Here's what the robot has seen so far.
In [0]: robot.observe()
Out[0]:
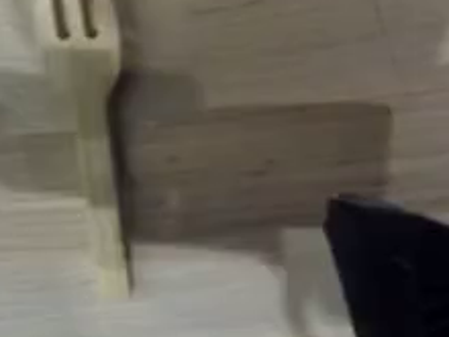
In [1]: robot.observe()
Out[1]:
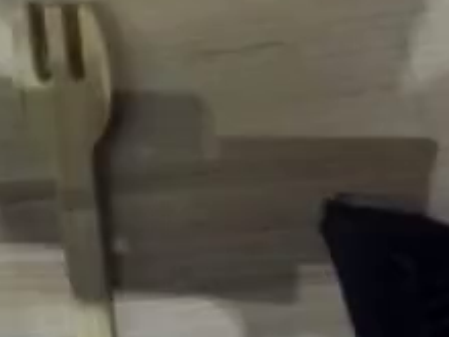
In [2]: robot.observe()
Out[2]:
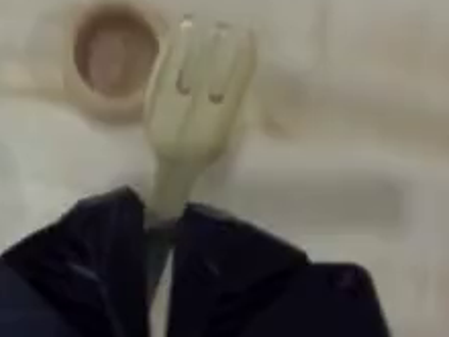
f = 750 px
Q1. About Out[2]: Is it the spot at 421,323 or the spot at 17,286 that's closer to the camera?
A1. The spot at 17,286

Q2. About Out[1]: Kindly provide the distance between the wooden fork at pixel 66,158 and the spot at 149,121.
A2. Roughly 0.025 m

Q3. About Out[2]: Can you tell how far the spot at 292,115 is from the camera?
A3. Roughly 0.442 m

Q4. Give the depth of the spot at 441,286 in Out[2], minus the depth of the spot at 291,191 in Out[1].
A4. 0.241 m

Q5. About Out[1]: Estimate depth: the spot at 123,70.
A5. Roughly 0.191 m

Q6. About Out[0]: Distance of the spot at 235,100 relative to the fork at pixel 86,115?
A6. Roughly 0.047 m

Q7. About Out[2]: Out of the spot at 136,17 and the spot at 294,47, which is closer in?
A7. The spot at 136,17

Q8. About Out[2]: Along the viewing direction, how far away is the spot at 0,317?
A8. Roughly 0.158 m

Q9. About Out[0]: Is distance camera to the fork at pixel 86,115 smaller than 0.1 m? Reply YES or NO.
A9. NO

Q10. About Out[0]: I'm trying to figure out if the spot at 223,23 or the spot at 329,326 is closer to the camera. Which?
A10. The spot at 223,23

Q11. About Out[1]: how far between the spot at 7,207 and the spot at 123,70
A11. Roughly 0.056 m

